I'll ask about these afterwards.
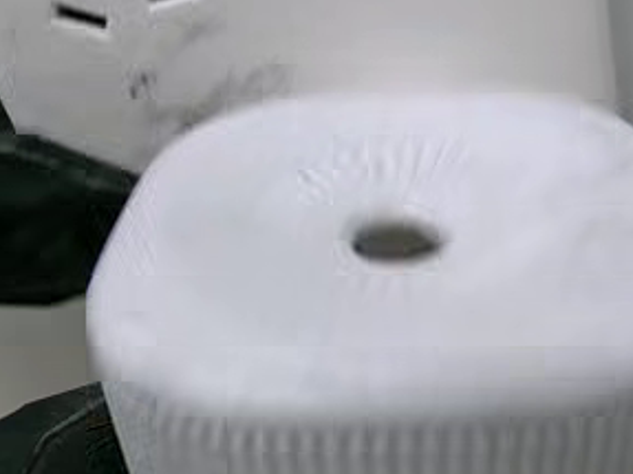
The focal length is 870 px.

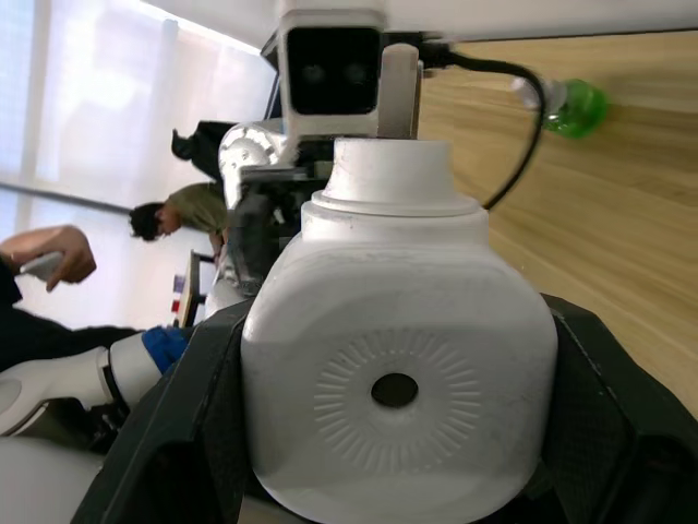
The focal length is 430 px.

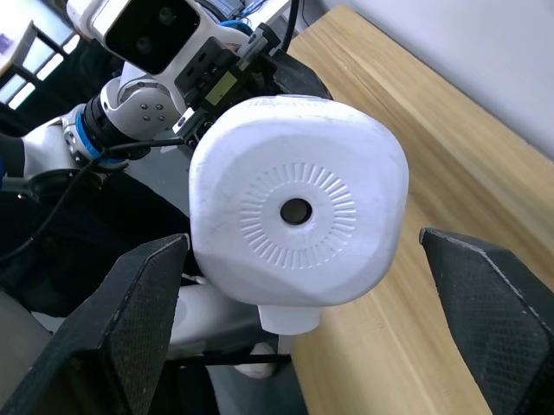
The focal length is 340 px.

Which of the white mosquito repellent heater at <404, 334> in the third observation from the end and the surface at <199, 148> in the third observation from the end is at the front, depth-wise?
white mosquito repellent heater at <404, 334> in the third observation from the end
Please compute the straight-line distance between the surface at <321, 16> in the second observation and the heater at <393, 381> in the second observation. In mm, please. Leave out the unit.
158
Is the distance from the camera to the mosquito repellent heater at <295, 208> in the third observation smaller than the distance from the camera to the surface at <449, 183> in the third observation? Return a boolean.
True
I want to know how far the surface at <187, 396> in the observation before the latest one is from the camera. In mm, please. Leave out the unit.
63
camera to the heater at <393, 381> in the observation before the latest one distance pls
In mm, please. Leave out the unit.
77
